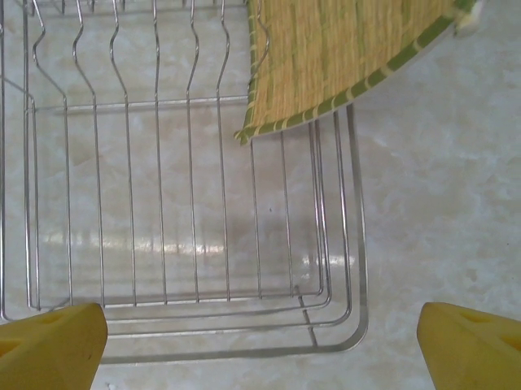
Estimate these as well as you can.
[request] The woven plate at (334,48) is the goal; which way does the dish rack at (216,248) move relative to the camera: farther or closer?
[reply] Closer.
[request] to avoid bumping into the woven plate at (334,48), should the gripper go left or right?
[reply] Left.
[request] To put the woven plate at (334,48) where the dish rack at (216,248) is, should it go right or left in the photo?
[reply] Left.
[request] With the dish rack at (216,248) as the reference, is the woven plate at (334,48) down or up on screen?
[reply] Up.
